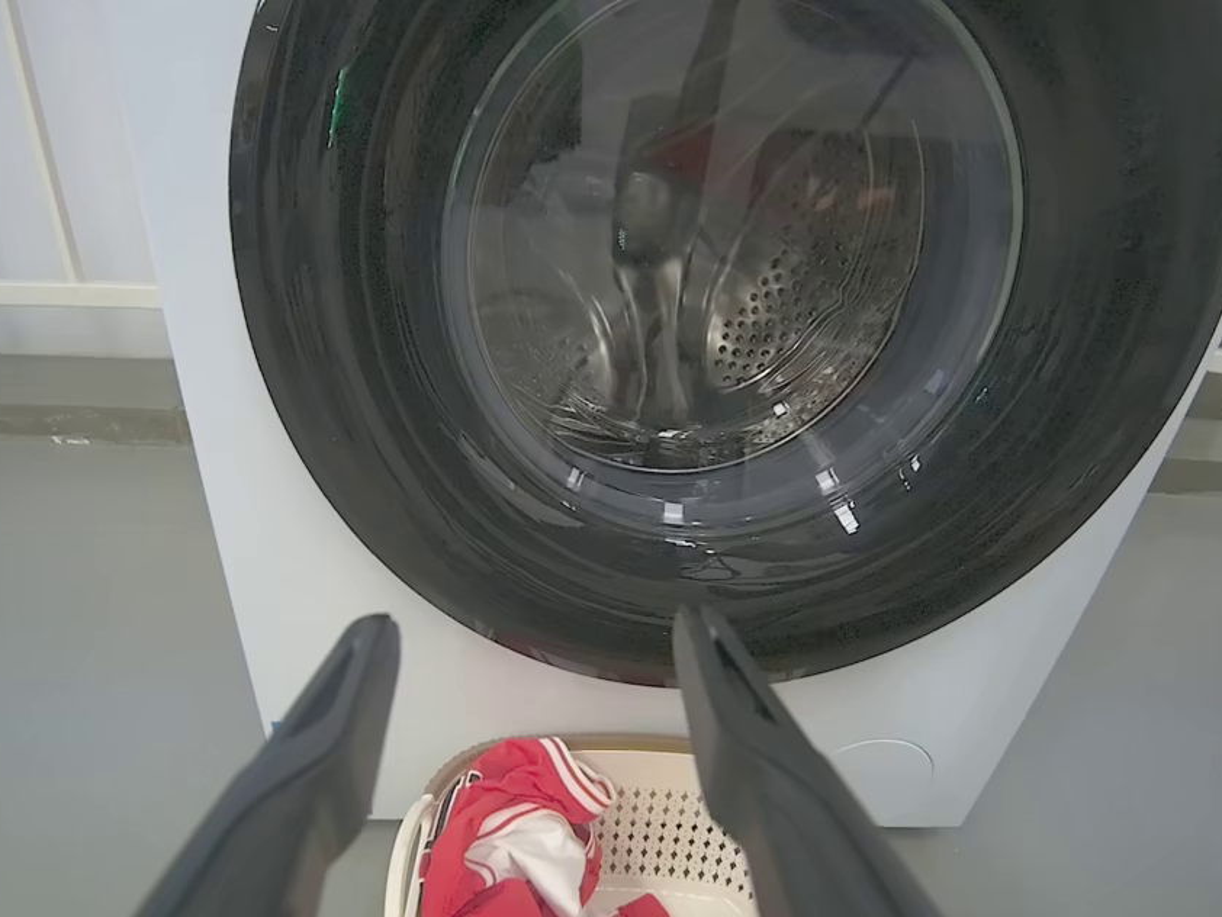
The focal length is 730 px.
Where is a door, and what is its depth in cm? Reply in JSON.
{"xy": [356, 362], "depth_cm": 36.2}
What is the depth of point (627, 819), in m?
0.543
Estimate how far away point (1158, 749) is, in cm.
69.1
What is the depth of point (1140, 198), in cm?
31.0
